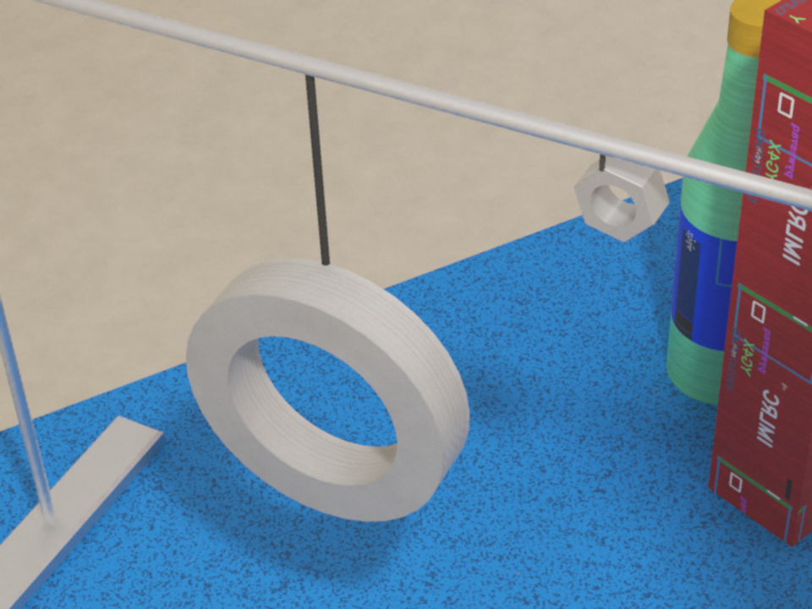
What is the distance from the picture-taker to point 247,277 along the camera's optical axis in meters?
0.658

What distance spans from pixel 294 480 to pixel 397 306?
103 millimetres

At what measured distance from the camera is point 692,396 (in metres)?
0.936

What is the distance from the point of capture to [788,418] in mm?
808

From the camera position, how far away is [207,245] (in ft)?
7.999

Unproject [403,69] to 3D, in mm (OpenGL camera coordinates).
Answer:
(-5, 381, -2766)

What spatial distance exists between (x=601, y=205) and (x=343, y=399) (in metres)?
0.397

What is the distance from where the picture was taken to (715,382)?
92.2 centimetres

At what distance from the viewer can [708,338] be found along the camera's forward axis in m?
0.904

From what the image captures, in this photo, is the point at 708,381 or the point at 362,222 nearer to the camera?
the point at 708,381

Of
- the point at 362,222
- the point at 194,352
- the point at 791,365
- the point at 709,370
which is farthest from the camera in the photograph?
the point at 362,222

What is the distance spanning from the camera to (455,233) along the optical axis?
96.01 inches

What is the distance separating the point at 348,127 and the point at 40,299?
573mm

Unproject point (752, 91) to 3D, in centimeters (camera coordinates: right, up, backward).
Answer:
(16.6, 10.2, -81.5)

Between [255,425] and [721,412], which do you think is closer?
[255,425]

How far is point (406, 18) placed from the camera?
113.60 inches

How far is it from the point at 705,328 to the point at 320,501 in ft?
0.937
